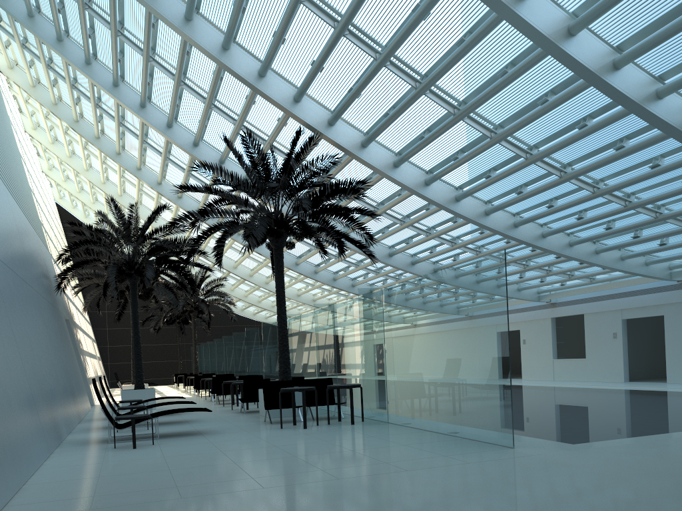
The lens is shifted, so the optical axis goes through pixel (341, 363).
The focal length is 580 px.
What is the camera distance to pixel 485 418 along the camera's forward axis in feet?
27.1

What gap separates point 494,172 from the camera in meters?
13.9

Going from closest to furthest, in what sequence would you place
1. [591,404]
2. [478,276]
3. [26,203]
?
[478,276] → [591,404] → [26,203]

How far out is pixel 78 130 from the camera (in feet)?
76.3

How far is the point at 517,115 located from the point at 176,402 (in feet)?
31.8

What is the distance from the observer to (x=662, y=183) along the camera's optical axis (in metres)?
12.7

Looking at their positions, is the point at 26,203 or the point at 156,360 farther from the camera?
the point at 156,360

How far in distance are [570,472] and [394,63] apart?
8885 millimetres

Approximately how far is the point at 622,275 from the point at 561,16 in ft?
41.1

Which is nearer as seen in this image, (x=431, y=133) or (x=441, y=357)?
(x=441, y=357)

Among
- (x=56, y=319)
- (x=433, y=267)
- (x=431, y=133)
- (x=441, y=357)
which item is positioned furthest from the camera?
(x=433, y=267)

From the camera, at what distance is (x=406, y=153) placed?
45.7 feet

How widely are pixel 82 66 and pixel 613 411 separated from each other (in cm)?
1781

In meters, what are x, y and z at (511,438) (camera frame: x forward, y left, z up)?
(7.74, -2.27, -1.01)

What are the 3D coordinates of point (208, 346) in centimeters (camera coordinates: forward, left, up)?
(3252, 744, 92)

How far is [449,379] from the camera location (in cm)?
916

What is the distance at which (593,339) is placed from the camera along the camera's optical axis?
22.0 m

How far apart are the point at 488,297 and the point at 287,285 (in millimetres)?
23836

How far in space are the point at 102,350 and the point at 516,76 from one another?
36.8m

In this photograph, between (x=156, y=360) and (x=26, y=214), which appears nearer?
(x=26, y=214)

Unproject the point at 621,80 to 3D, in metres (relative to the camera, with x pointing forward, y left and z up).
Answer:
(9.20, -4.45, 4.49)

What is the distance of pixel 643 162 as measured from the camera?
12.0m

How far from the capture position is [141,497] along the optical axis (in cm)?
580
